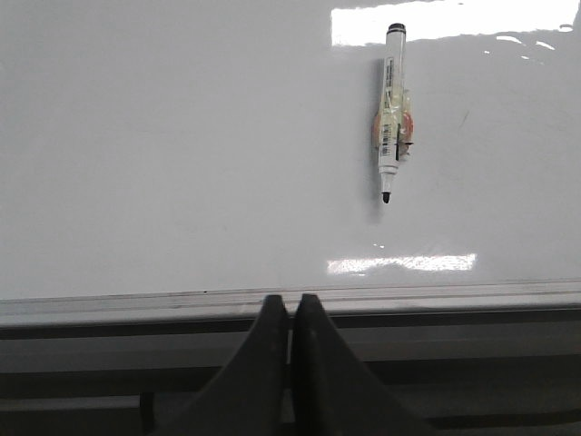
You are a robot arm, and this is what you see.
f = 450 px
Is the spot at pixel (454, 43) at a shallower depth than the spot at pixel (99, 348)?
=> no
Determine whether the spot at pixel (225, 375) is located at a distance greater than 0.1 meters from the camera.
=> no
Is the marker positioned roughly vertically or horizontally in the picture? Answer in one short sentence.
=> The marker is positioned roughly vertically.
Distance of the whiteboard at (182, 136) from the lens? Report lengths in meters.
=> 0.350 meters
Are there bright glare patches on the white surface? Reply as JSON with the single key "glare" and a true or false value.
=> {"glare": true}
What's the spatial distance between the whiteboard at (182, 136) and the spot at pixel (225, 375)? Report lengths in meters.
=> 0.294 meters
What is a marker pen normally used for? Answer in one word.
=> Writing
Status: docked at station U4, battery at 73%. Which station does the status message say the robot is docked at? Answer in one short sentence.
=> The robot is docked at station U4.
